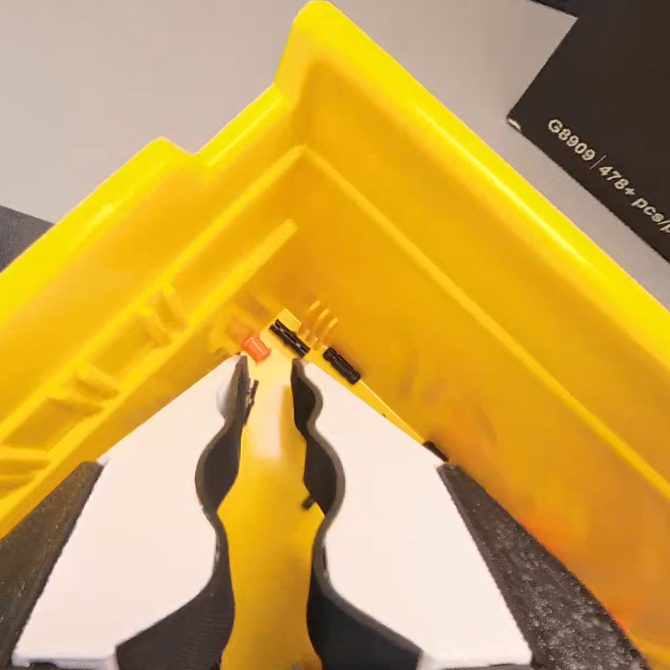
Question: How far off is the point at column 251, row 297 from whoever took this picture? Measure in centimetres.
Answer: It's roughly 14.6 cm from the lens.

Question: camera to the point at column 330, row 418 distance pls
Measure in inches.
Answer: Depth: 4.3 in.

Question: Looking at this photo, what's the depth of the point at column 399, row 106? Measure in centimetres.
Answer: I'd estimate 9.0 cm.

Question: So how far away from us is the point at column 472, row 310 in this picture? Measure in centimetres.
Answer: The camera is 11.4 cm from the point at column 472, row 310.

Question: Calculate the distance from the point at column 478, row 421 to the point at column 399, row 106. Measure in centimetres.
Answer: They're about 8.7 cm apart.

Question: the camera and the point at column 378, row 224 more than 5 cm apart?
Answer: Yes

